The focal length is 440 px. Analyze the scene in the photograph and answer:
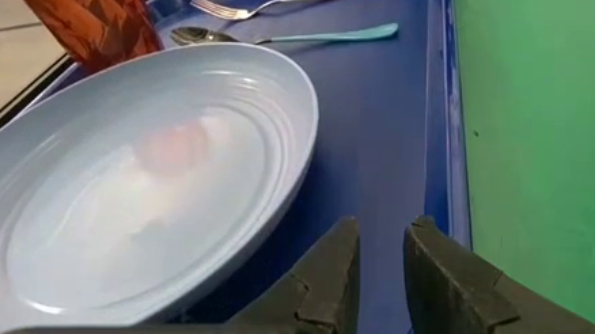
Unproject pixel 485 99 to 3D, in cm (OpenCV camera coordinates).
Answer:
(12.8, -4.6, 28.6)

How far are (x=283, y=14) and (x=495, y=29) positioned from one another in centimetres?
22.6

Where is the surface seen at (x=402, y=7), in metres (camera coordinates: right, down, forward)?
(0.103, -0.156, 0.419)

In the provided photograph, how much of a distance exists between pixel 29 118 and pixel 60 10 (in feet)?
0.312

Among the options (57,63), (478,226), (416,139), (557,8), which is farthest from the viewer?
(57,63)

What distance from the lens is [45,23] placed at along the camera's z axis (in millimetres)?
390

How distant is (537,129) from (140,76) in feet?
0.989

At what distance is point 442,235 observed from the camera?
0.298ft

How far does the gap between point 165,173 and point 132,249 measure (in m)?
0.065

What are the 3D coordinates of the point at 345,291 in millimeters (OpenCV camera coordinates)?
(8, 20, 70)

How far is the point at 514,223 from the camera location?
21.0cm

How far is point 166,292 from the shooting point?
222 millimetres

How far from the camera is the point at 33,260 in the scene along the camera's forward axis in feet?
0.905

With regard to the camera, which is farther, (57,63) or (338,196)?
(57,63)

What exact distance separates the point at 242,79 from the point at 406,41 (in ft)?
0.473

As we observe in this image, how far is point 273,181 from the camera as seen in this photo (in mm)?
262

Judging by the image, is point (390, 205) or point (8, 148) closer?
point (390, 205)

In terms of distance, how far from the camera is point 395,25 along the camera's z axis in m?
0.384

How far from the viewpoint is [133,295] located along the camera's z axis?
23.4 cm

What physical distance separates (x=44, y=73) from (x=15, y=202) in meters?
0.215

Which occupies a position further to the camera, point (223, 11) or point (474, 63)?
point (223, 11)

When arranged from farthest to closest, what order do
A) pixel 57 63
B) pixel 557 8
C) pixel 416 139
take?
pixel 57 63, pixel 557 8, pixel 416 139

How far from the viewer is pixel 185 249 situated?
0.249 metres
